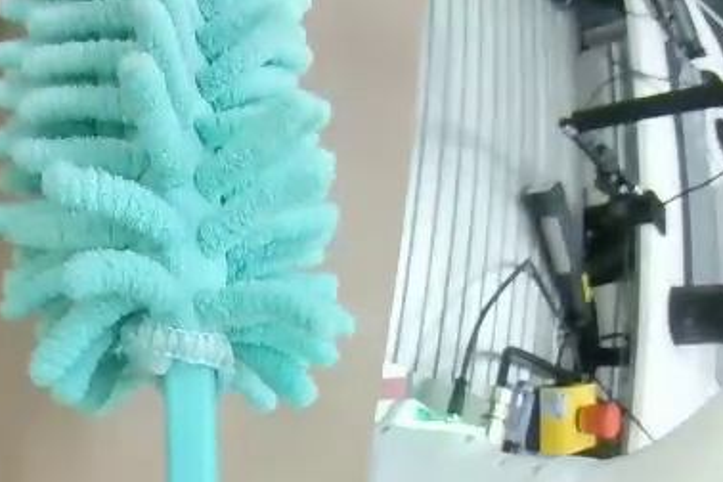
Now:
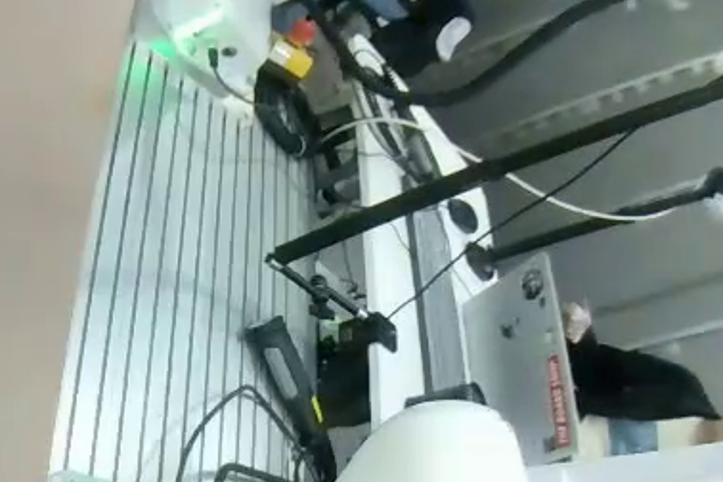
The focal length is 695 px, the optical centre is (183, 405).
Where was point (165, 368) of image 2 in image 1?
[449, 235]
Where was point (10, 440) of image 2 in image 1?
hidden
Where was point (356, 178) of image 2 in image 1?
[620, 35]
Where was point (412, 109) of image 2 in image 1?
out of view
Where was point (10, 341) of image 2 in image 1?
hidden
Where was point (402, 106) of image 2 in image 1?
out of view
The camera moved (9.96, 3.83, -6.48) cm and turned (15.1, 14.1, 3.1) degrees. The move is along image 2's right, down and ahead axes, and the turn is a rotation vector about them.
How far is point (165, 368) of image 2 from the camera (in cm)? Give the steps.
Match in image 1: (449, 235)
Lens distortion: too large to triangulate
Depth ~ 69.6 cm
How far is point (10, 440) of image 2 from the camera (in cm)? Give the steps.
Match in image 1: hidden, so can't triangulate
Depth ~ 41.6 cm
